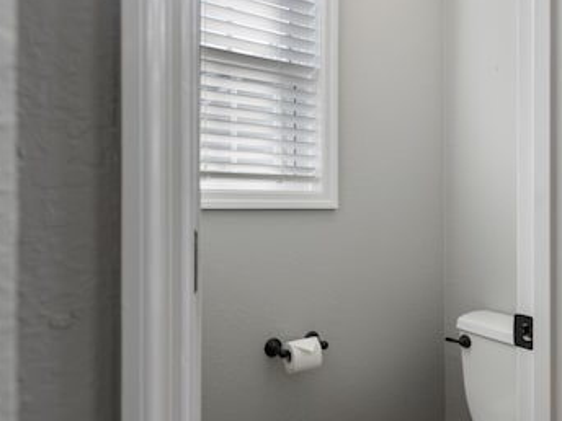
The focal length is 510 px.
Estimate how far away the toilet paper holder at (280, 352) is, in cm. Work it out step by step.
Edge pixels: (264, 352), (327, 342)
Real span ≈ 20.8 cm
Apparent span = √((327 - 264)² + (352 - 342)²) = 64 px
Distance from the camera = focal length × real span / apparent span = 510 × 20.8 / 64 = 165.8 cm
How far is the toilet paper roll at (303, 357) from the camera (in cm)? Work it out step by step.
Edge pixels: (283, 359), (323, 359)
Real span ≈ 12.6 cm
Apparent span = 323 - 283 = 40 px
Distance from the camera = focal length × real span / apparent span = 510 × 12.6 / 40 = 160.7 cm
